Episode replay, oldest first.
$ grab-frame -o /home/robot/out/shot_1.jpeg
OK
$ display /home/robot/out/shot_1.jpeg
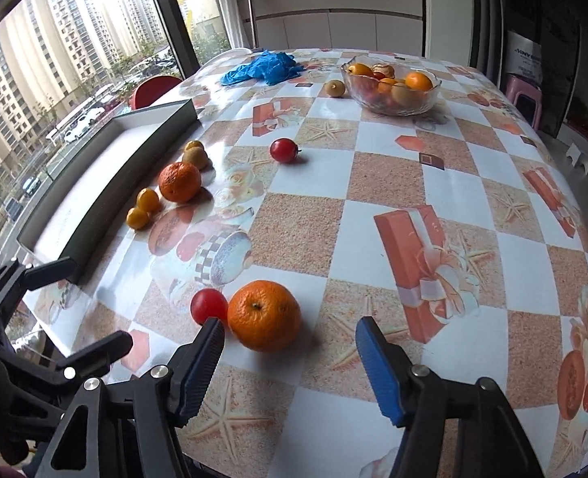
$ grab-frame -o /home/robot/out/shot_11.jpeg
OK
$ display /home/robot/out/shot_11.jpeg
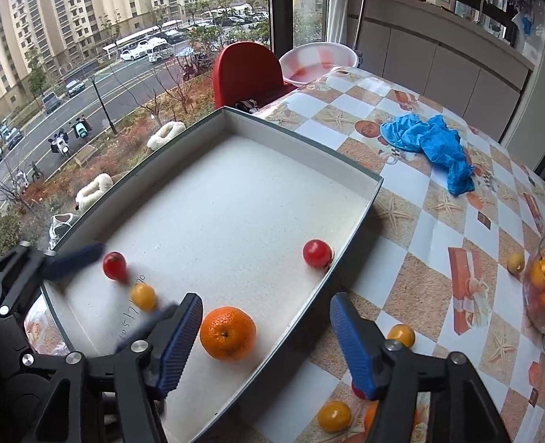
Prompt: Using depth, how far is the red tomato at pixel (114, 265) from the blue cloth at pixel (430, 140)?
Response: Approx. 40.0 centimetres

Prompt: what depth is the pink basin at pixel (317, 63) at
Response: Approx. 107.4 centimetres

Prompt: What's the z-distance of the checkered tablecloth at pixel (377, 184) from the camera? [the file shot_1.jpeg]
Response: Approx. 18.8 centimetres

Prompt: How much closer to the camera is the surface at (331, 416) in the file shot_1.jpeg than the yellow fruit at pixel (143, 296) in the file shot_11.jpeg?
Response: 6.2 centimetres

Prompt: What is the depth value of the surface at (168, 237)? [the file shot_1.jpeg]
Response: Approx. 18.8 centimetres

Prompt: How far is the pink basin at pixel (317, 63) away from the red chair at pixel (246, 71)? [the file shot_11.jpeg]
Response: Approx. 53.6 centimetres

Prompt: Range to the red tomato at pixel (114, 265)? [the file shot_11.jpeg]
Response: Approx. 17.3 centimetres

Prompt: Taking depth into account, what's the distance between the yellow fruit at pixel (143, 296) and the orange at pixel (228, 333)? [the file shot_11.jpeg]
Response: Approx. 7.8 centimetres

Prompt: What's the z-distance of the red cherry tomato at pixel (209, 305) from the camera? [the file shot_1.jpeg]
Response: Approx. 12.9 centimetres

